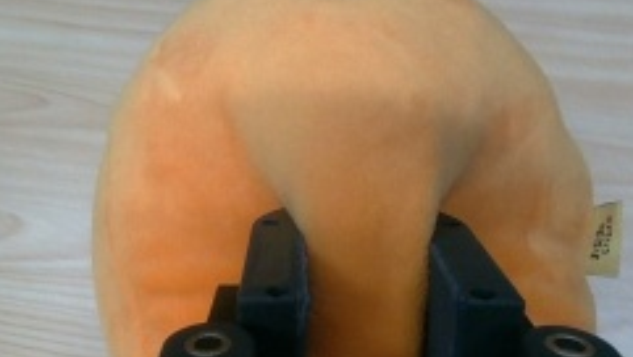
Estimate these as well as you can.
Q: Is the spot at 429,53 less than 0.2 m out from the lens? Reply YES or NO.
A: YES
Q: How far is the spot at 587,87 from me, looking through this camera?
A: 0.242 m
